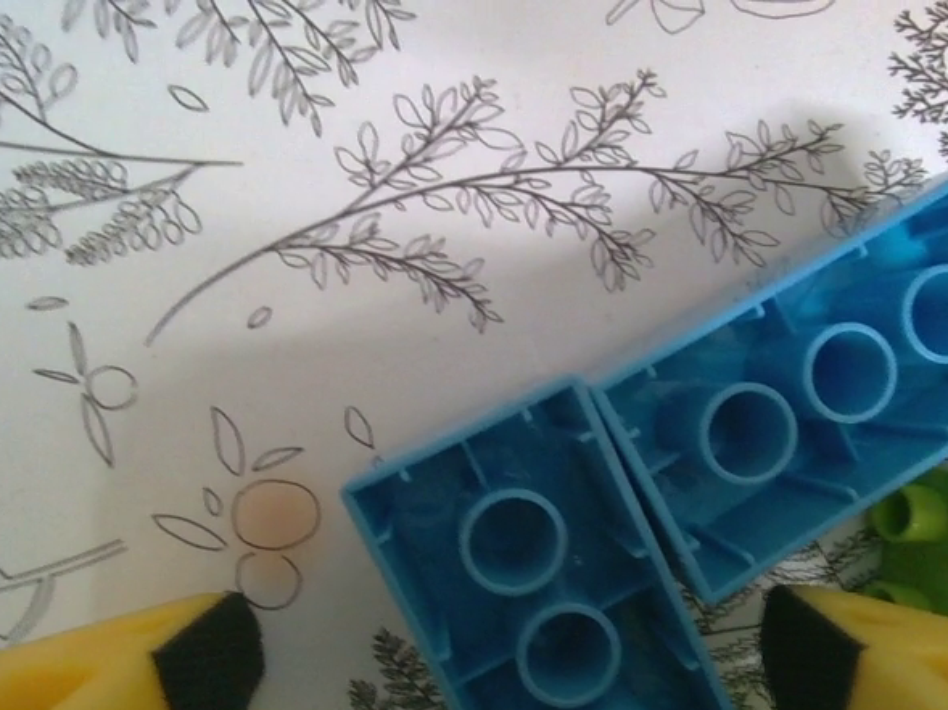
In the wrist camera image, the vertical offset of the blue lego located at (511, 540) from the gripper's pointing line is 0.6 in up.
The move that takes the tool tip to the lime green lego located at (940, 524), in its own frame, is 2.6 in right, 0.5 in up and 0.2 in forward.
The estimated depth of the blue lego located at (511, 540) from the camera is 3.5 in.
